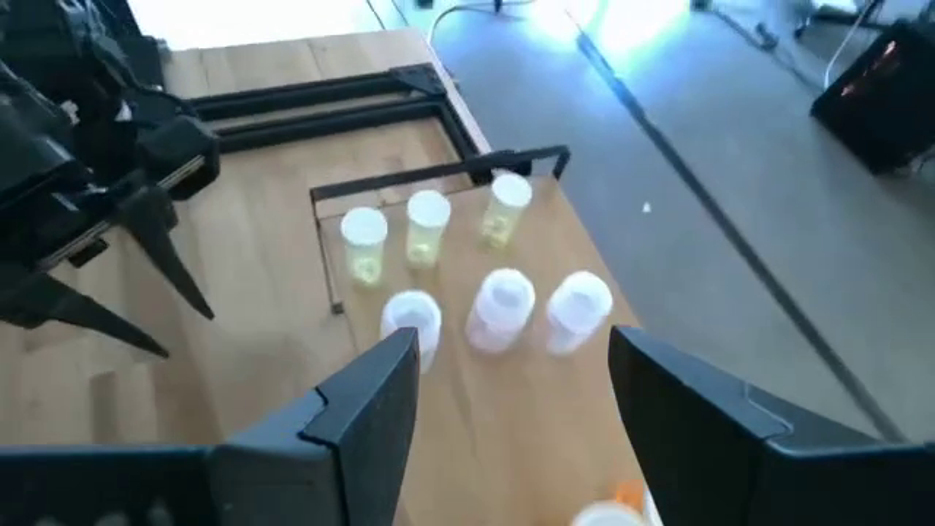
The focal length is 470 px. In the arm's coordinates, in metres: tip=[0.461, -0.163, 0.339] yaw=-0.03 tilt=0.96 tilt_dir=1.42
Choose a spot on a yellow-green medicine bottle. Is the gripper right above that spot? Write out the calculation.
Yellow-green medicine bottle: pixel (512, 190)
Spot straight below the gripper: (439, 481)
Error right in the picture ≈ 0.033 m
Error up in the picture ≈ 0.166 m
Picture right, in the arm's axes = (cos(yaw), sin(yaw)) = (cos(-0.03), sin(-0.03)) = (1.000, -0.030)
Picture up, in the arm's axes = (-sin(yaw), cos(yaw)) = (0.030, 1.000)
Move = error right × picture right + error up × picture up = 0.033 × (1.000, -0.030) + 0.166 × (0.030, 1.000) = (0.038, 0.165) m
Goal = tip + move = (0.461, -0.163) + (0.038, 0.165) = (0.499, 0.002) m
Distance to move = √(0.038² + 0.165²) = 0.169 m
Lined up (within 0.02 m)? 0.169 ≥ 0.02, so no
